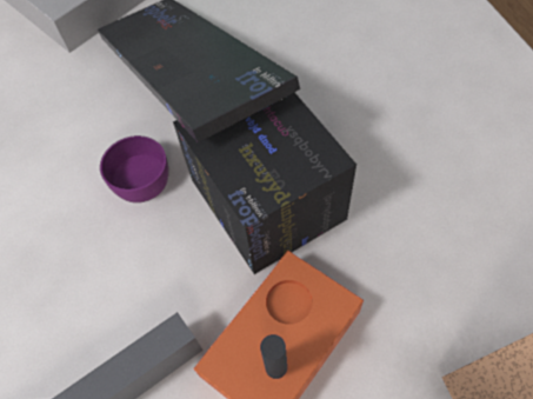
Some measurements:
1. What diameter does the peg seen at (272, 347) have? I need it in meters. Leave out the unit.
0.010
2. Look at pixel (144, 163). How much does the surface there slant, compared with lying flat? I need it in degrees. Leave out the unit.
0
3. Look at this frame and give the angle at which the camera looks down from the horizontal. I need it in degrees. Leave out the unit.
59
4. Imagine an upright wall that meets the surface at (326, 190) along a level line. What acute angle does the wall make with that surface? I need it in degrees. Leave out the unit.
0
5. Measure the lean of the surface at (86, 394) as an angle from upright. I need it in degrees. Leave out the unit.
90
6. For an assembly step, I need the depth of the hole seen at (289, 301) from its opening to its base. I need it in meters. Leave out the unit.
0.004
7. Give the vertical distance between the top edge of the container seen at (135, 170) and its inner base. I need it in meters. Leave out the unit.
0.015
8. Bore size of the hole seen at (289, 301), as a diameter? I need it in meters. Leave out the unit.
0.023
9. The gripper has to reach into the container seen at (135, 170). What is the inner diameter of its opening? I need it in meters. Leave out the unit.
0.036
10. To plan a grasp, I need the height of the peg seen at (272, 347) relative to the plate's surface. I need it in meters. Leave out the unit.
0.037
